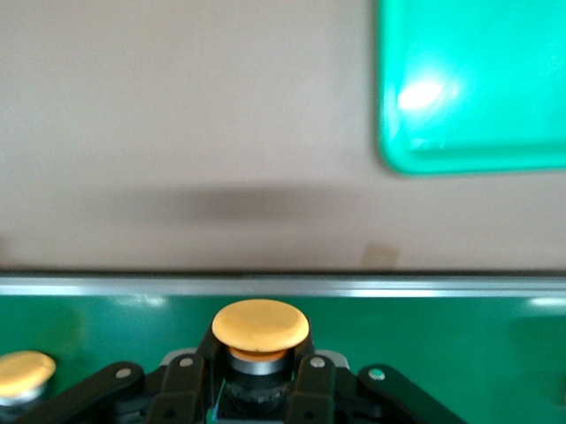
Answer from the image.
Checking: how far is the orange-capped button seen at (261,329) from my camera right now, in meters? 0.122 meters.
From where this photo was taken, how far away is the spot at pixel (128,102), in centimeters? 27.8 centimeters.
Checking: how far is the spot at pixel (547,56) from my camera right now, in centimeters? 25.5 centimeters.
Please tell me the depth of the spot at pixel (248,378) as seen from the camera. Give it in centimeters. 11.7 centimeters.
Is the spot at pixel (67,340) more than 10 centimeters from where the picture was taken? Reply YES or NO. YES.
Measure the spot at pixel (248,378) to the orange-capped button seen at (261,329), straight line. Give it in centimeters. 1.6 centimeters.
